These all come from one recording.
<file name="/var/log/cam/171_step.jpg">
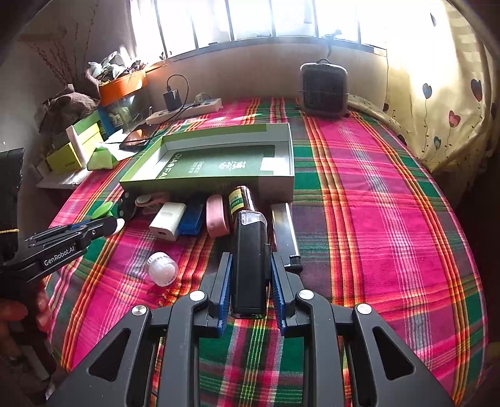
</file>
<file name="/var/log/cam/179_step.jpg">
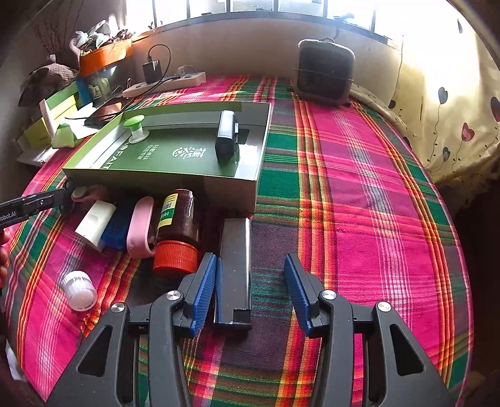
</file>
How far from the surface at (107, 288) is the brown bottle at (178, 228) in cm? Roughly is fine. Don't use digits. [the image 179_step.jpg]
eight centimetres
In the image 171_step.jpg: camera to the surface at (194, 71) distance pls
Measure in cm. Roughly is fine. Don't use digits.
fifty-five centimetres
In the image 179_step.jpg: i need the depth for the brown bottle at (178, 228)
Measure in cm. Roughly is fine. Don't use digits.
eleven centimetres
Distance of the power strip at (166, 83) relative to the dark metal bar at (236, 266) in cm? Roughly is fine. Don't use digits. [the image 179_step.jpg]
fifty-one centimetres
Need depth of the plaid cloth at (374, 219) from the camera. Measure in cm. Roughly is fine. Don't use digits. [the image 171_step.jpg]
eighteen centimetres
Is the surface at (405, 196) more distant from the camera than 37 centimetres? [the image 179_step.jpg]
no
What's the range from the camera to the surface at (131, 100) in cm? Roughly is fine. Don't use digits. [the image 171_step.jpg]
fifty-six centimetres
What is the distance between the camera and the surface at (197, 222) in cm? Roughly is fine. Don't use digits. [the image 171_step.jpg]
nineteen centimetres
